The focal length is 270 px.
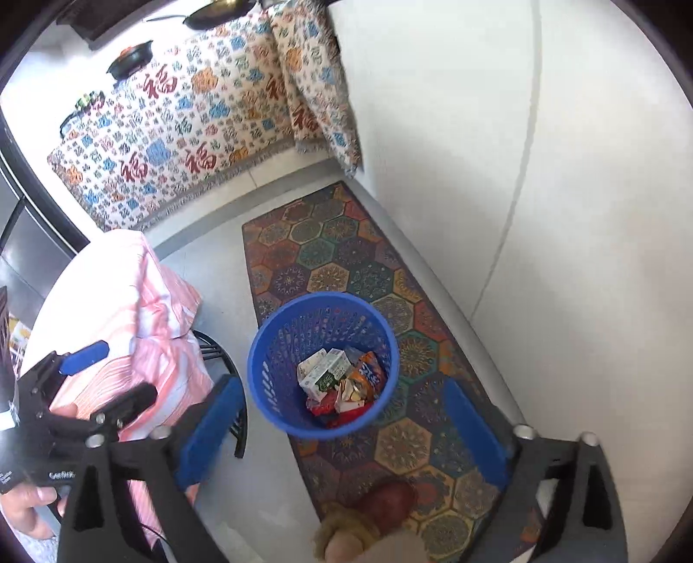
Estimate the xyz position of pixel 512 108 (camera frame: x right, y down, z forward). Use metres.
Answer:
(0.183, -0.205, 0.184)

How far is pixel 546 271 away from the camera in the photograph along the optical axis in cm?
25.9

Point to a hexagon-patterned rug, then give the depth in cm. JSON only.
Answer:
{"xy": [330, 259], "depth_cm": 85.3}

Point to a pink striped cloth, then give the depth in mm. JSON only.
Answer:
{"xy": [147, 329], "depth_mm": 382}

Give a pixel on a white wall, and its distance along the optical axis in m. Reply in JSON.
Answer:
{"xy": [476, 130], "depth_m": 0.261}

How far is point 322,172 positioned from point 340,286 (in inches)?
23.89

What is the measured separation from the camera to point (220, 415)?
0.085m

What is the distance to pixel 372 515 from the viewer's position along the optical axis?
0.394m

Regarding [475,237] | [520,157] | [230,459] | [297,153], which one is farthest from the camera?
[297,153]

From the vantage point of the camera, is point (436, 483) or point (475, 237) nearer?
point (475, 237)

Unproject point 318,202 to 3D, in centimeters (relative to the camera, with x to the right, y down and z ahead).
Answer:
(-9.3, -39.3, 102.7)

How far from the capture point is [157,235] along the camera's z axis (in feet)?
3.118

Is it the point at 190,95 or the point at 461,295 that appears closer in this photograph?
the point at 461,295

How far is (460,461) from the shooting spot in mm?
472

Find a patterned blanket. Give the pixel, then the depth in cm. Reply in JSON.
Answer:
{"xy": [173, 130], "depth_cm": 64.8}

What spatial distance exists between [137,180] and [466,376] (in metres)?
1.260

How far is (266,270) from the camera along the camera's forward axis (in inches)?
34.90

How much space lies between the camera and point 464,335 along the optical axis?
62.5 centimetres

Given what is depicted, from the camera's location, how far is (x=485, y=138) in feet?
0.834

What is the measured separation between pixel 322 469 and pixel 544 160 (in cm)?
68.8

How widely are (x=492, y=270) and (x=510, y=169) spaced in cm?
18.1
